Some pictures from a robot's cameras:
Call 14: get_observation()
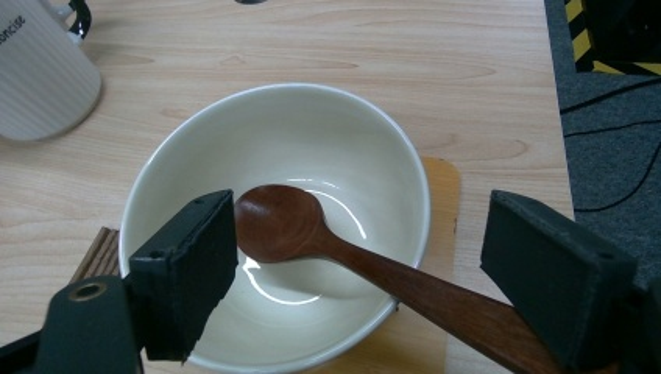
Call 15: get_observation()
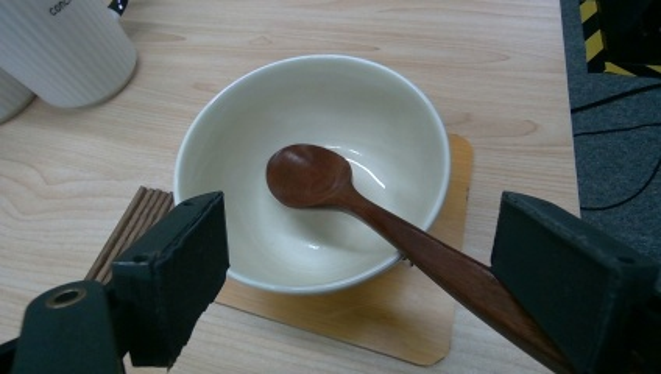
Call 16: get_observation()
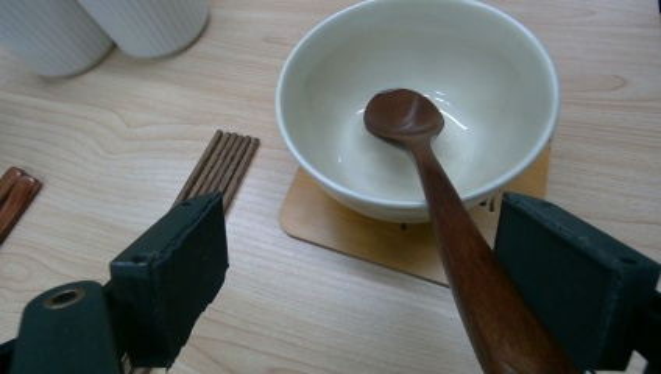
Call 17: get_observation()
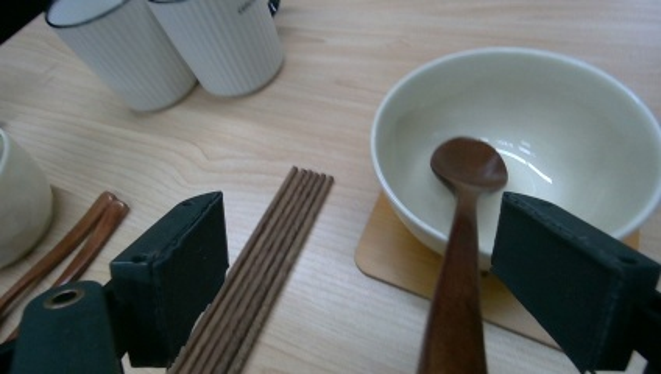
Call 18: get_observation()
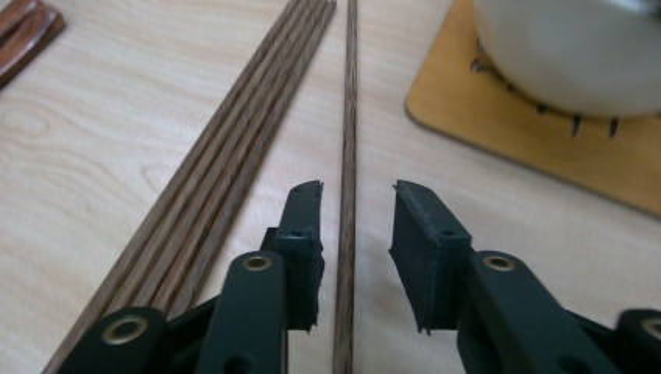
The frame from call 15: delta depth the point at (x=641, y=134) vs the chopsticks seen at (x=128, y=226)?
65.4 cm.
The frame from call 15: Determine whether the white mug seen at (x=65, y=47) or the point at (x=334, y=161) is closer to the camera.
The point at (x=334, y=161).
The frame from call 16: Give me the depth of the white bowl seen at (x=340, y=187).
13.1 cm.
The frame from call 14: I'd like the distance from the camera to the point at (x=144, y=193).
14.2 cm.
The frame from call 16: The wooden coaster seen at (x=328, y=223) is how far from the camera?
19.5 cm.
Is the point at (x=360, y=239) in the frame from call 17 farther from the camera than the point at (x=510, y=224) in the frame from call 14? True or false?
True.
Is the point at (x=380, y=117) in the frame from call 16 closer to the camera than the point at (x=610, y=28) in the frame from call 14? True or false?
True.
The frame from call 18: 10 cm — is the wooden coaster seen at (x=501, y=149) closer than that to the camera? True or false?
False.
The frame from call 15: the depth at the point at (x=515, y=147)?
21.6 cm.
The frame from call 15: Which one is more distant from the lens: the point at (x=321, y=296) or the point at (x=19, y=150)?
The point at (x=19, y=150).
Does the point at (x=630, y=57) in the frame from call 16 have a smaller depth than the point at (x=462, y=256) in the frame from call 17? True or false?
False.
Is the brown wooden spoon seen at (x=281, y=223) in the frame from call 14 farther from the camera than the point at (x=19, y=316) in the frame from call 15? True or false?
False.
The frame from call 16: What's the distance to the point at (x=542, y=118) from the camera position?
13.6 cm.
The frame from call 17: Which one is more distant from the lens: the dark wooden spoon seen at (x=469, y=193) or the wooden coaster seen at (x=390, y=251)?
The wooden coaster.
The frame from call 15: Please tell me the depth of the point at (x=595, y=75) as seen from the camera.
97.1 cm.
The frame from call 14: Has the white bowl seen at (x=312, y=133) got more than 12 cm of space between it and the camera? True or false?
True.
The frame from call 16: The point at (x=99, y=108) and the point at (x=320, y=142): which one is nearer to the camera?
The point at (x=320, y=142).
